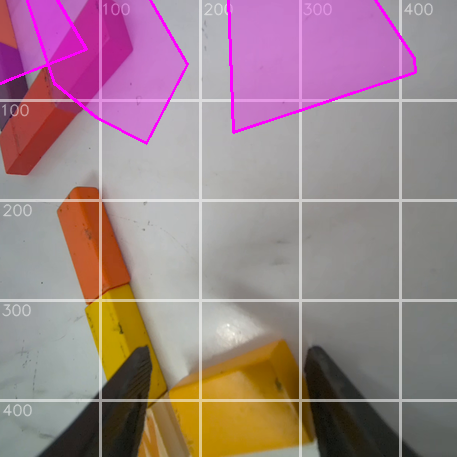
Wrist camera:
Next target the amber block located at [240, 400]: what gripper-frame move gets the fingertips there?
5 mm right, then 12 mm down, then 5 mm back
